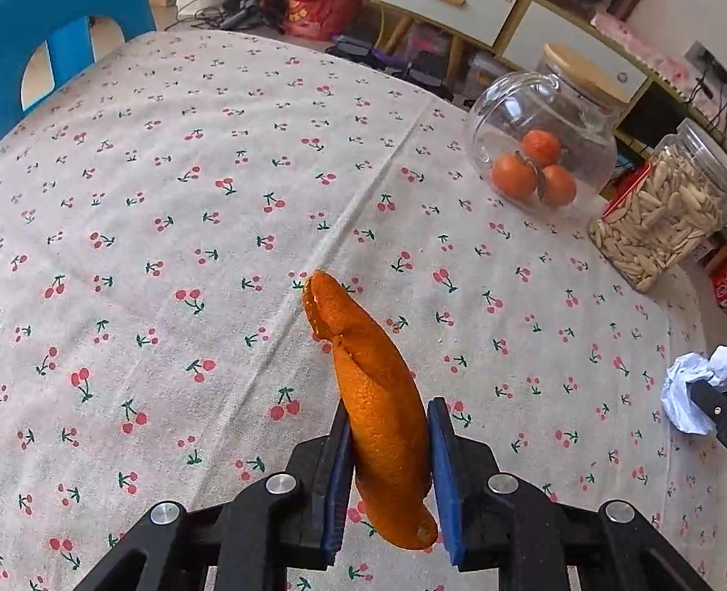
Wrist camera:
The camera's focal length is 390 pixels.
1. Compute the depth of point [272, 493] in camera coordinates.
Roughly 0.07 metres
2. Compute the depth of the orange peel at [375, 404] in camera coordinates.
Roughly 0.10 metres
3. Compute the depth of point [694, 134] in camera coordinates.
Roughly 0.20 metres
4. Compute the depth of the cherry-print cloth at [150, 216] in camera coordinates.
Roughly 0.21 metres
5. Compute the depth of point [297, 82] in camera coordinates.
Roughly 0.32 metres
